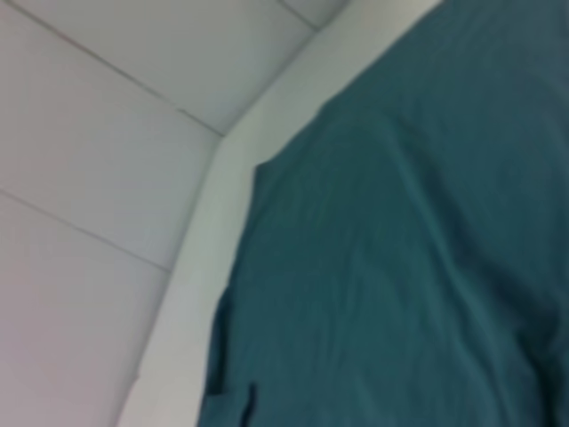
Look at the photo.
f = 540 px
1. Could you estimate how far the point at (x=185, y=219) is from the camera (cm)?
~120.7 cm
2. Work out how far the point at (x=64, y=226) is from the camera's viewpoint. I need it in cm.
~103.6 cm
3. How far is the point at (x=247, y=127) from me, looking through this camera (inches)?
~45.2 in
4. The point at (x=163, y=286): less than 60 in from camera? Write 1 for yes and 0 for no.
1
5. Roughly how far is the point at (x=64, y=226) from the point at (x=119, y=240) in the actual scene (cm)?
~10.8 cm
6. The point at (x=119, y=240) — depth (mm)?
~1094 mm
